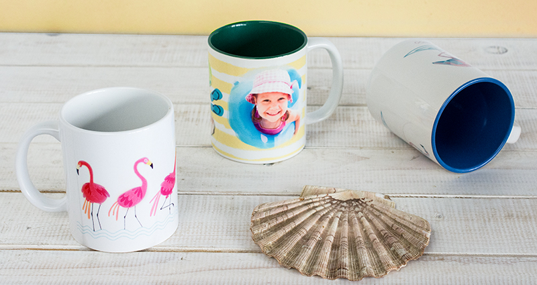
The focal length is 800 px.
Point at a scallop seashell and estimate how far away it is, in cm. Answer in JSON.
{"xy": [339, 234], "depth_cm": 59.3}
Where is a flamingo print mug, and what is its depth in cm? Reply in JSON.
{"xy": [112, 167], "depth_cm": 54.9}
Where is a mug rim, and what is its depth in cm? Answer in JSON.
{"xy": [115, 132], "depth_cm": 54.0}
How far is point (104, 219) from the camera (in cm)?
56.5
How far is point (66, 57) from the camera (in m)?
0.882
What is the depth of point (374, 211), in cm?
61.4
